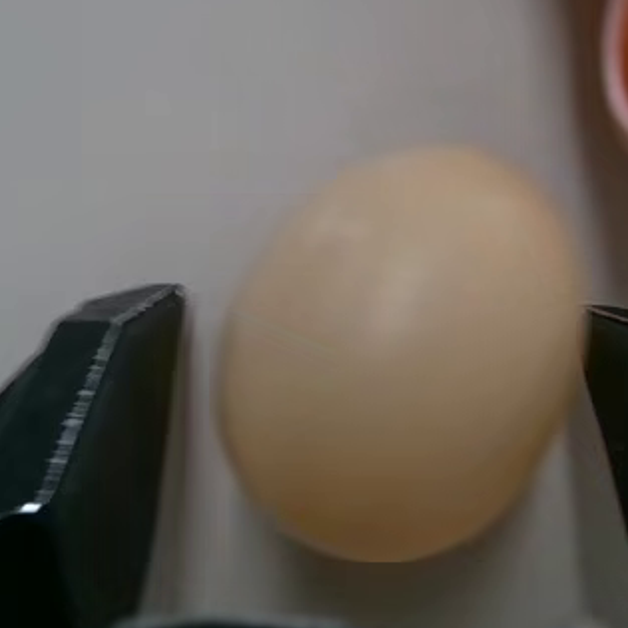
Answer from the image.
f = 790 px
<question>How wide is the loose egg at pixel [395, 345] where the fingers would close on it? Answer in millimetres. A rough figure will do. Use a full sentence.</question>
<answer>The real-world width of the loose egg at pixel [395, 345] is close to 37 millimeters.</answer>
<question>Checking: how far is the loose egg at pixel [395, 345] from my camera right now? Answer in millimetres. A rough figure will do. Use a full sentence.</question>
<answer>In this image, the depth of the loose egg at pixel [395, 345] is roughly 75 millimeters.</answer>
